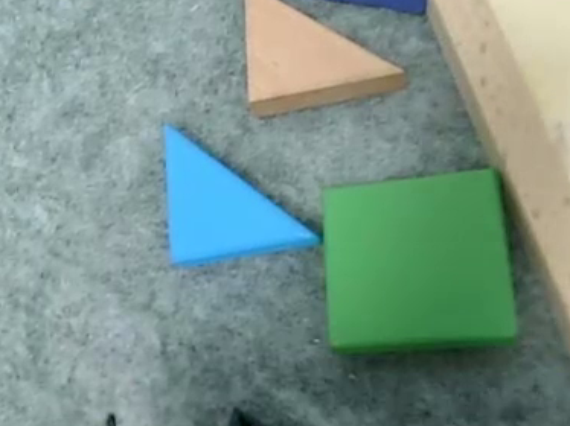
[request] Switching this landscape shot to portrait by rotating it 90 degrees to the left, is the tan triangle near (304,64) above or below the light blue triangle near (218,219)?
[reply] above
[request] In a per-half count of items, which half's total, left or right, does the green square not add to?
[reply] left
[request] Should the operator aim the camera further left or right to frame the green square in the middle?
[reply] right
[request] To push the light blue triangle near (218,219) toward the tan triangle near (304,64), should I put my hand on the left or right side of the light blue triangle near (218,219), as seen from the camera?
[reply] left
